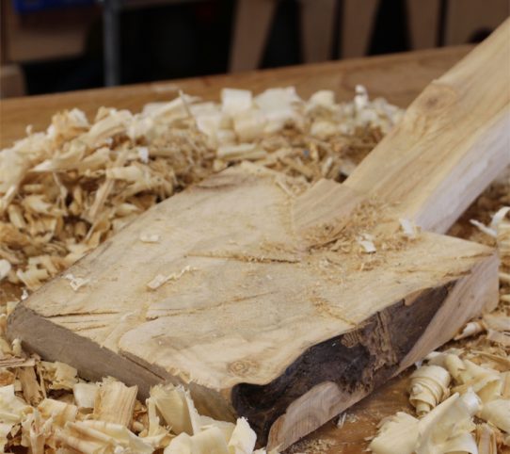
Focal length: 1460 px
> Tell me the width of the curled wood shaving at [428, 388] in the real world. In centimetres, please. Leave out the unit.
2.3
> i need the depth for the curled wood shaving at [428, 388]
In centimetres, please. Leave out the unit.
81.6
